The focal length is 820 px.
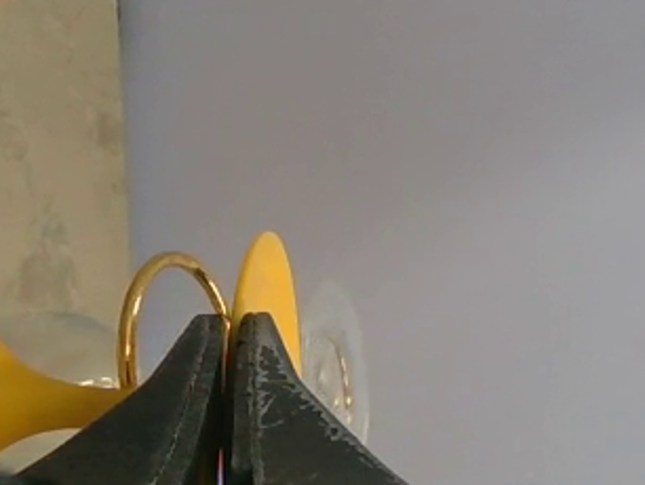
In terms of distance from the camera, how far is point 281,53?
85.2 cm

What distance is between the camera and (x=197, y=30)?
87.9 centimetres

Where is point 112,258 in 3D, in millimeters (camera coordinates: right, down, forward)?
(-208, 15, 806)

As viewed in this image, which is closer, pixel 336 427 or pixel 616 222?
pixel 336 427

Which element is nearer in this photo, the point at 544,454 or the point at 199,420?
the point at 199,420

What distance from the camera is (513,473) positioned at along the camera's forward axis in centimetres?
78.6

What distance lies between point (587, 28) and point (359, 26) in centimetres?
22.0

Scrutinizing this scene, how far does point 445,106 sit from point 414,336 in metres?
0.226

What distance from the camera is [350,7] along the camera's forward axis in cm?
83.3

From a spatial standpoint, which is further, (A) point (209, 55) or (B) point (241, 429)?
(A) point (209, 55)

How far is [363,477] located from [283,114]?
787mm

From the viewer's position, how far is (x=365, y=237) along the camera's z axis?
0.824 metres

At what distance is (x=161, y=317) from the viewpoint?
87.2 centimetres

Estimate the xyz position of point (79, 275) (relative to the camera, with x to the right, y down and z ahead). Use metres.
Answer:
(-0.224, 0.030, 0.745)

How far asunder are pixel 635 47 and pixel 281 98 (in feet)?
1.132

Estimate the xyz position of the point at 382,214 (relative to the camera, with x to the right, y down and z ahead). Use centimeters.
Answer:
(5.9, -2.9, 82.1)

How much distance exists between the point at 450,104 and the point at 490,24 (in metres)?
0.086

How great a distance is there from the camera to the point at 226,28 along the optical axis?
86.9cm

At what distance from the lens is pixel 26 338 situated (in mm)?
657

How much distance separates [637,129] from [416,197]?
212 millimetres

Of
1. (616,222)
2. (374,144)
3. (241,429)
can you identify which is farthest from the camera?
(374,144)

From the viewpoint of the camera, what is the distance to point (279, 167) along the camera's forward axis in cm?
84.9

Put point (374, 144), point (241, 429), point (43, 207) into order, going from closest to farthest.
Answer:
1. point (241, 429)
2. point (43, 207)
3. point (374, 144)
